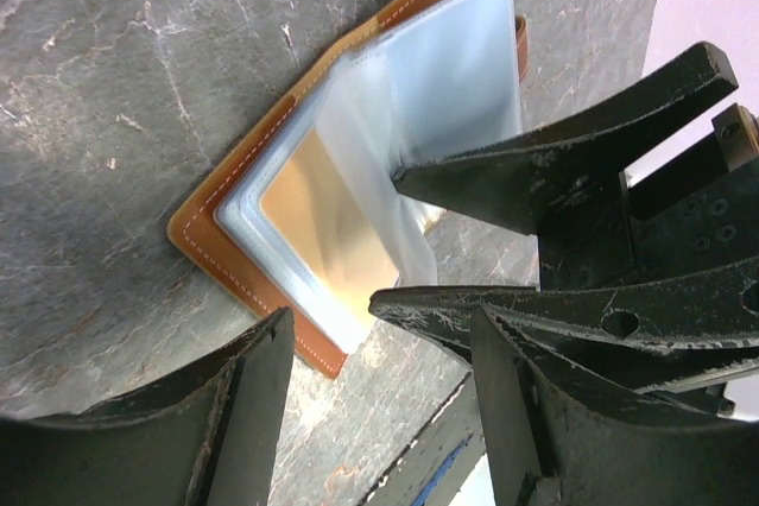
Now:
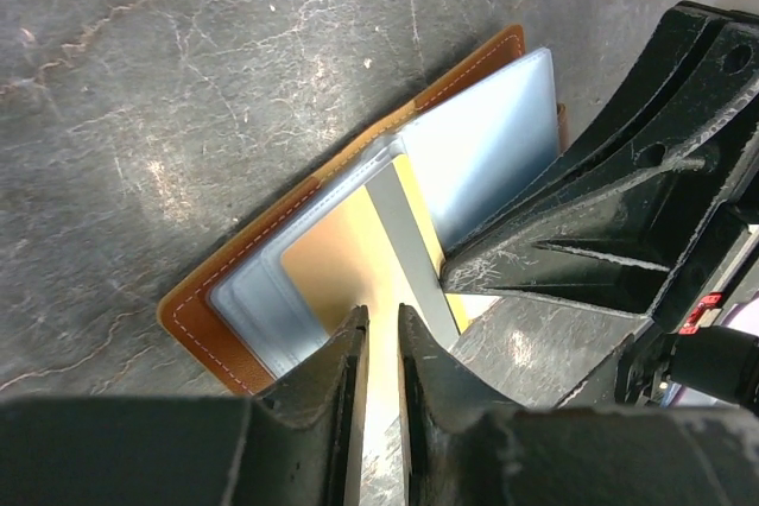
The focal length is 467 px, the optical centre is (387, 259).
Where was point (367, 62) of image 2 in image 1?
[111, 162]
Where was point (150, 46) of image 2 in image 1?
out of view
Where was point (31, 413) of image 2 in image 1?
on the gripper
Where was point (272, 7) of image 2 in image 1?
out of view
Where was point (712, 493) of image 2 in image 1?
on the gripper
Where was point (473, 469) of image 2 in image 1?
on the gripper
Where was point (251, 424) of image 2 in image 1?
on the gripper
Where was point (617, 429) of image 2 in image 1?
on the gripper
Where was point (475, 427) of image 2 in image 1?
on the gripper
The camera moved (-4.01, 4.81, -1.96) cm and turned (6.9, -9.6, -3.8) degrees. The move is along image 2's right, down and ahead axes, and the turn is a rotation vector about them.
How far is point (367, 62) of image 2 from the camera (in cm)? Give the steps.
Match in image 1: (111, 162)
Lens distortion: small
Corrected for the turn = (111, 162) rotated by (-6.9, 9.6, 3.8) degrees = (216, 211)
Parallax in x = 216 − 367 = -151 px
Pixels from centre = 216 − 387 = -171 px
Depth = (focal length × move right − pixels from centre × move ahead) ÷ parallax = (467 × (-4.01) − (-171) × (-1.96)) ÷ (-151) = (-1872.67 − 335.16) ÷ (-151) = -2207.83 ÷ (-151) = 14.6 cm
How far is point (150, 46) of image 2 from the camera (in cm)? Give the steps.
Match in image 1: out of view, so can't triangulate
Estimated depth ≈ 10.4 cm
